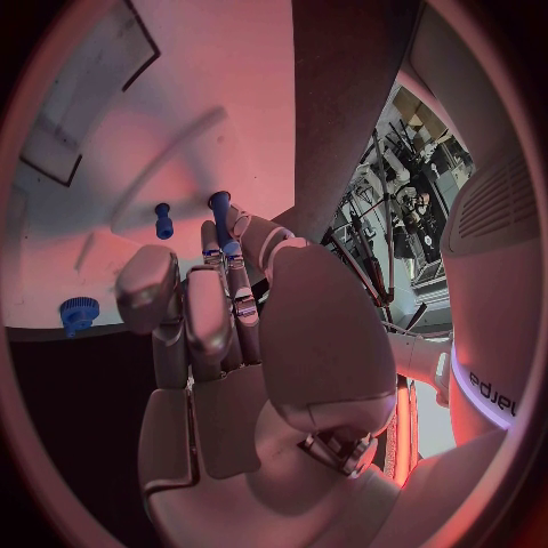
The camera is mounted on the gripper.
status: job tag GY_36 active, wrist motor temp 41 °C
What is the depth value of point (x=185, y=187)? [centimeters] Roughly is fine.
About 10cm

Which of point (x=133, y=240) or point (x=313, y=155) is the shorter distance from the camera?
Point (x=133, y=240)

I want the depth gap: how far behind the blue peg at (x=219, y=212) is point (x=357, y=139)? [centimeters] Roughly is fine.
About 4cm

Is distance camera to point (x=220, y=160) smaller than 4.7cm? Yes or no?
No

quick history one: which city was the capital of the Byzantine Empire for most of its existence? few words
Constantinople

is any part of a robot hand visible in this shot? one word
yes

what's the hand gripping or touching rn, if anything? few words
a blue peg-like part

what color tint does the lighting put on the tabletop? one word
pink

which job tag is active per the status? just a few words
GY_36

